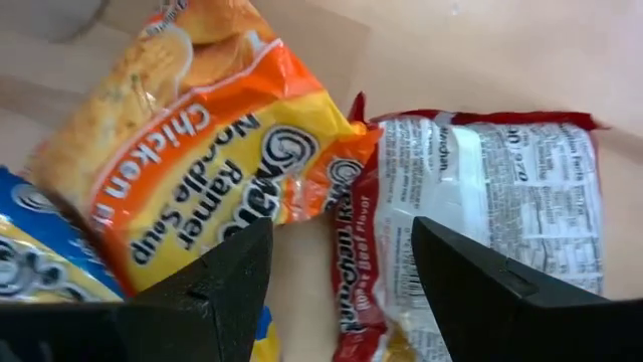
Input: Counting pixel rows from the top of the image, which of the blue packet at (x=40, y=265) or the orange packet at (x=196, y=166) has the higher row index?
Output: The blue packet
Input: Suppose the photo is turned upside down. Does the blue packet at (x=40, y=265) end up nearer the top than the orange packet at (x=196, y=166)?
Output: Yes
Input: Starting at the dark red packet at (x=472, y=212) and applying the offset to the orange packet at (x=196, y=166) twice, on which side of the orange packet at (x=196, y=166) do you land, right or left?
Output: Left
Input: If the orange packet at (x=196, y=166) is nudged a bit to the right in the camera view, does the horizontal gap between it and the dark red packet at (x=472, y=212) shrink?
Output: Yes
